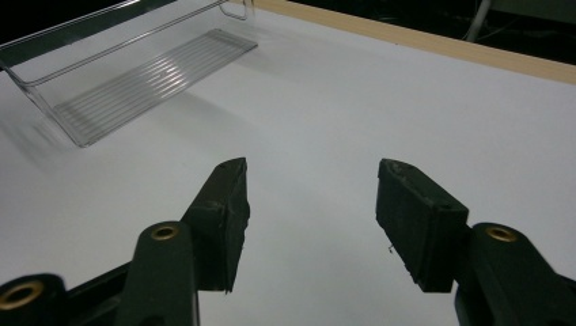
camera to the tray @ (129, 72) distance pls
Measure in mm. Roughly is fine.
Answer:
approx. 369 millimeters
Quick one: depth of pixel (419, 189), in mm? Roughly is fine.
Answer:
approx. 77 millimeters
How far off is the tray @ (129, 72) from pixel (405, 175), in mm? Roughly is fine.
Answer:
approx. 386 millimeters
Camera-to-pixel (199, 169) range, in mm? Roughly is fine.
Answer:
approx. 255 millimeters
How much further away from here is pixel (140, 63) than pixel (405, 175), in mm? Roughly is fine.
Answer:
approx. 300 millimeters
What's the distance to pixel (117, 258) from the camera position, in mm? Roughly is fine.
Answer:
approx. 204 millimeters
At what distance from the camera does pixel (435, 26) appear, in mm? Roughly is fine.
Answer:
approx. 1651 millimeters
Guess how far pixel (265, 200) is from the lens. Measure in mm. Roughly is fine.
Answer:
approx. 229 millimeters
